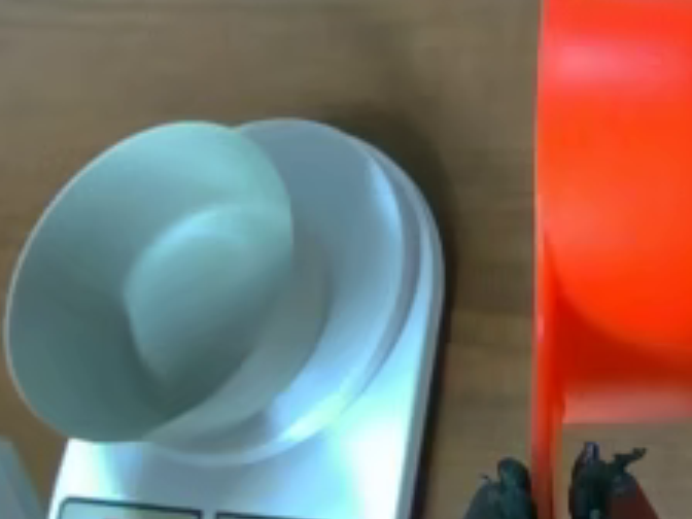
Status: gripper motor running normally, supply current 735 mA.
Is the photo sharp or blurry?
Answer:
The photo is rather blurry, with soft edges and little fine detail.
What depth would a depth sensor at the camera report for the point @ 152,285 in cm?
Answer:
42.3
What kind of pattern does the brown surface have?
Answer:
Wood grain
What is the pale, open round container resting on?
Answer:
A silver kitchen scale
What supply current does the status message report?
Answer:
The status message reports a supply current of 735 mA.
